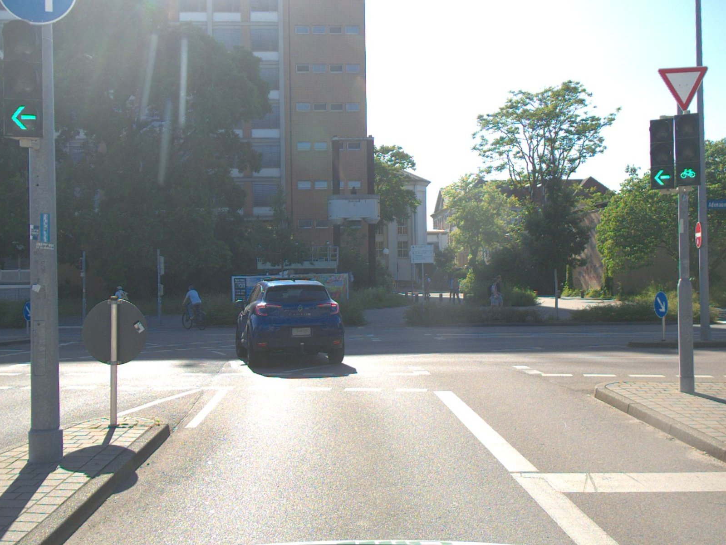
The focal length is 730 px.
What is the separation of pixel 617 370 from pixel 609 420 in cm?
419

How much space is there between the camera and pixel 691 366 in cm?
1235

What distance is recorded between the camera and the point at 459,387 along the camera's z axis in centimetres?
1018

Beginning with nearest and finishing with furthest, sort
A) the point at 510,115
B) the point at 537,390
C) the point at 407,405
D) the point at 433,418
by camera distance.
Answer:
1. the point at 433,418
2. the point at 407,405
3. the point at 537,390
4. the point at 510,115

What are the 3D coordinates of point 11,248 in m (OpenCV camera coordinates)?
(-21.54, -1.40, 44.69)

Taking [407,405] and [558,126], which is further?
[558,126]

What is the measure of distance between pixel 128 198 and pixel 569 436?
143ft

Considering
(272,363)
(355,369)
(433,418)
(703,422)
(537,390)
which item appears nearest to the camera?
(703,422)

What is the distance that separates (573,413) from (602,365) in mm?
4756

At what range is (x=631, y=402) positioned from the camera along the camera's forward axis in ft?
27.1

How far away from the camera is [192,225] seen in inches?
1728

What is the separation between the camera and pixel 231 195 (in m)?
50.4

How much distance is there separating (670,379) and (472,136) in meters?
54.0

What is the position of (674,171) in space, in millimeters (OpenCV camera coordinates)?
(15483, -4761, 36473)

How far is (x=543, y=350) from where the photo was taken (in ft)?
53.4

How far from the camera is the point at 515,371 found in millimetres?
11807

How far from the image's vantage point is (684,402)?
806cm

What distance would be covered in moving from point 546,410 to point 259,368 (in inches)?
248

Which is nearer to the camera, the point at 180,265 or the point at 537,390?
the point at 537,390

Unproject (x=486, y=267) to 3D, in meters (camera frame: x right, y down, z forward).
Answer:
(11.07, -0.46, 65.66)

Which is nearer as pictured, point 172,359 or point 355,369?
point 355,369

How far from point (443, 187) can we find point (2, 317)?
4399 cm

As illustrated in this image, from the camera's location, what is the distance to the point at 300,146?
239 feet
